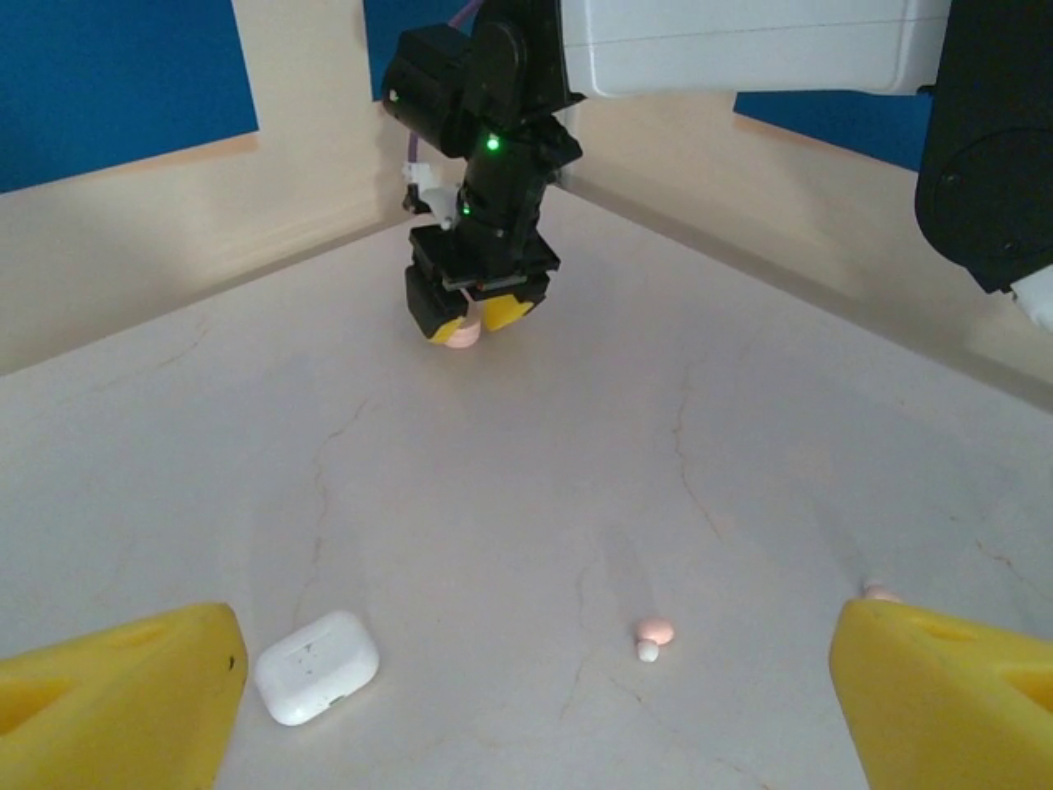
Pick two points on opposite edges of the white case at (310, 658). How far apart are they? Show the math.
Actual size ~ 4.2 cm
Edge pixels: (294, 633), (336, 700)
Apparent size = sqrt((336 - 294)**2 + (700 - 633)**2) = 79 px
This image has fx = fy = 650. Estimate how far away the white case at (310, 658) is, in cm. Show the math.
Distance from the camera = focal length * actual size / apparent size = 650 * 4.2 / 79 = 34.6 cm
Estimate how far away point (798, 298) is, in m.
0.702
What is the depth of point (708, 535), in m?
0.432
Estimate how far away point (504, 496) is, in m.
0.447
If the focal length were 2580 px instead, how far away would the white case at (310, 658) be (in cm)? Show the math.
Distance from the camera = focal length * actual size / apparent size = 2580 * 4.2 / 79 = 137.2 cm
